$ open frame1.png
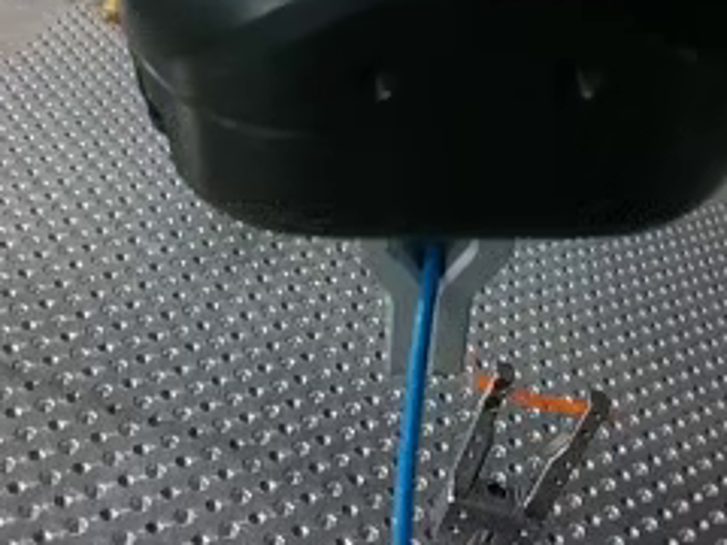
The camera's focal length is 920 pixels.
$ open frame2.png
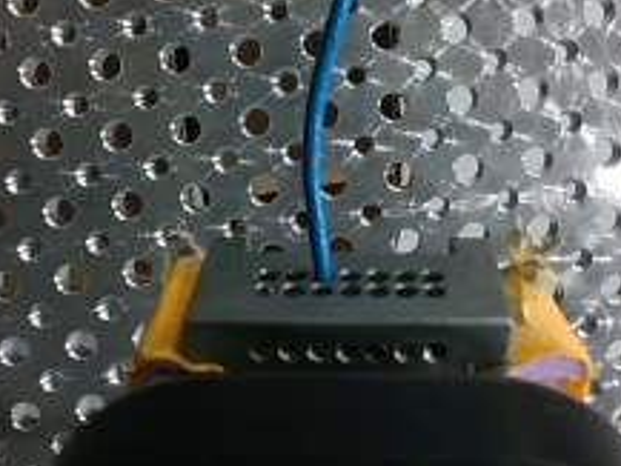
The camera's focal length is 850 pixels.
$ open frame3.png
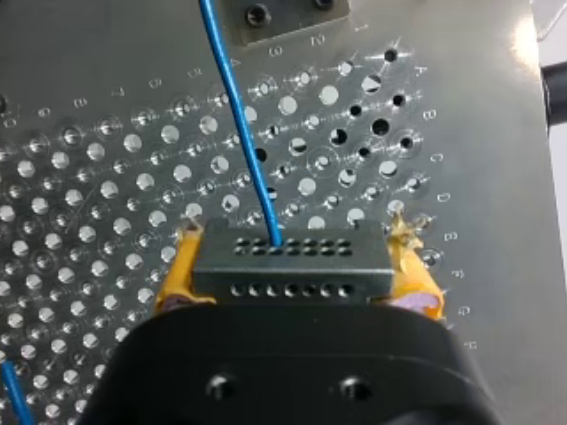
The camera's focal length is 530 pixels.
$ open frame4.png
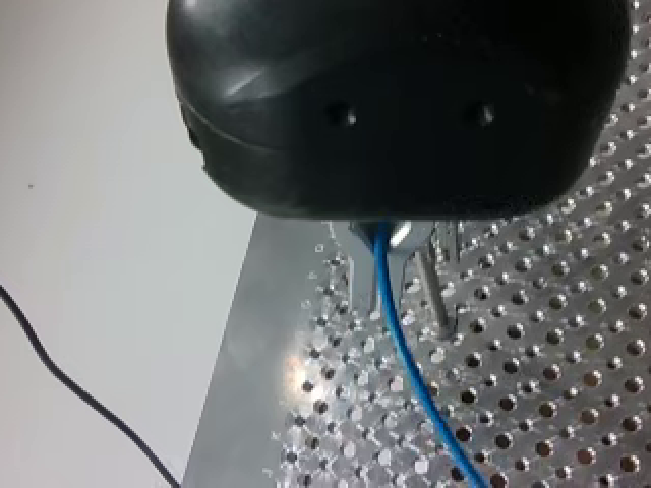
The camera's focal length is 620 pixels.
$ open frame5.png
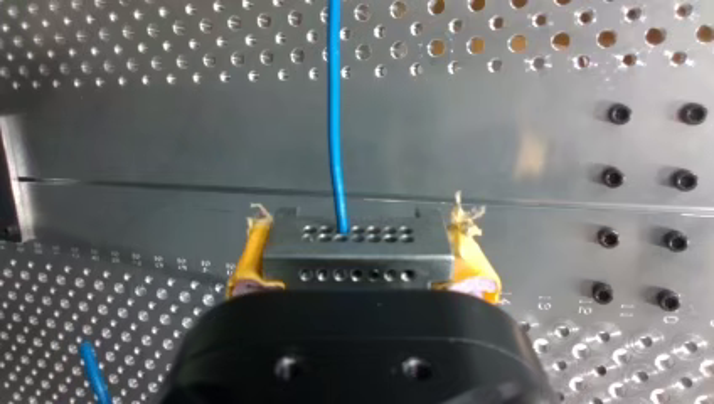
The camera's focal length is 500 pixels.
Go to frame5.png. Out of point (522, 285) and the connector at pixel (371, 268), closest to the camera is the connector at pixel (371, 268).
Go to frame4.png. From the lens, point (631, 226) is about 35 cm away.
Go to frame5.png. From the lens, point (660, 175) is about 24 cm away.
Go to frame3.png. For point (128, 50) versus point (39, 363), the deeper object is point (39, 363).
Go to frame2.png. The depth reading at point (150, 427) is 8 cm.
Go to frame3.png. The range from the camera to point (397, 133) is 25 cm.
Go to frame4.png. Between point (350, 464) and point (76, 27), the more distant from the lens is point (76, 27).
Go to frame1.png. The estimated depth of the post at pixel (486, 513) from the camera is 27 cm.
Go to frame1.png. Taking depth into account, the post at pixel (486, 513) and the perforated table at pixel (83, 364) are 25 cm apart.
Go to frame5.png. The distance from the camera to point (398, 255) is 11 cm.
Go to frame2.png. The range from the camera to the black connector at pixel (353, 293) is 12 cm.
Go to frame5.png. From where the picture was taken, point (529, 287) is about 27 cm away.
